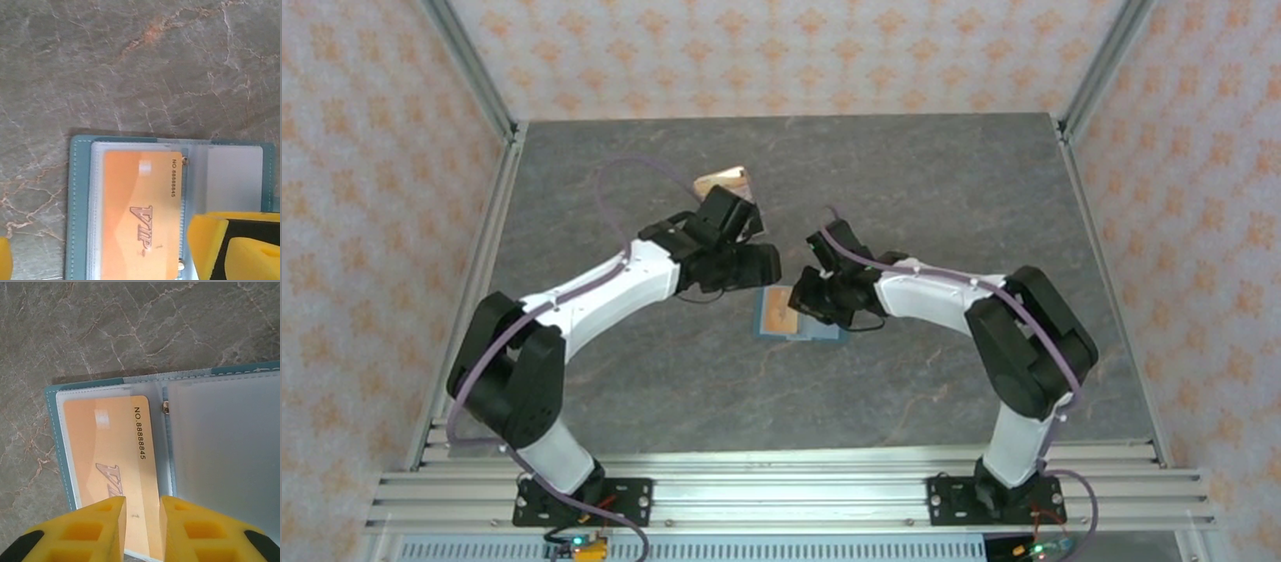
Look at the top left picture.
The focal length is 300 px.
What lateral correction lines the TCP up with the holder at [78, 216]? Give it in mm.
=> For the holder at [78, 216]: 24 millimeters left.
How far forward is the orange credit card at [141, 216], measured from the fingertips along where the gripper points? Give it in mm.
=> 82 millimeters forward.
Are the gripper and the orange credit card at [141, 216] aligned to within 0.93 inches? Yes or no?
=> No.
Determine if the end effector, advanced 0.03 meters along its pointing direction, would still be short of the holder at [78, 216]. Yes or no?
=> Yes.
